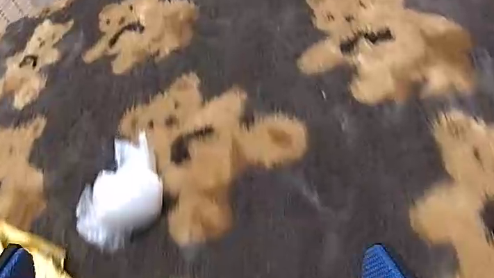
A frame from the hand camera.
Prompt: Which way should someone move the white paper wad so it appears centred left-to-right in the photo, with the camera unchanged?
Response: right

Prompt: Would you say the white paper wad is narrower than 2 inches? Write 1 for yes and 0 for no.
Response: 1

